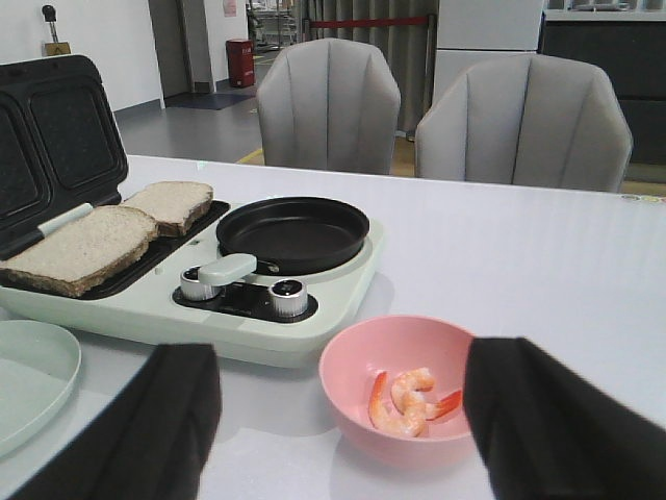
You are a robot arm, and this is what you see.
- distance camera to the point at (103, 144): 656mm.
- deeper object, the point at (631, 443) vs the point at (438, 223): The point at (438, 223).
- distance camera to the point at (205, 215): 627mm.
- the point at (611, 404) depth (from camera): 75mm.
- viewer distance to the point at (351, 150): 1839mm.
- measured depth of the point at (578, 395): 78mm.
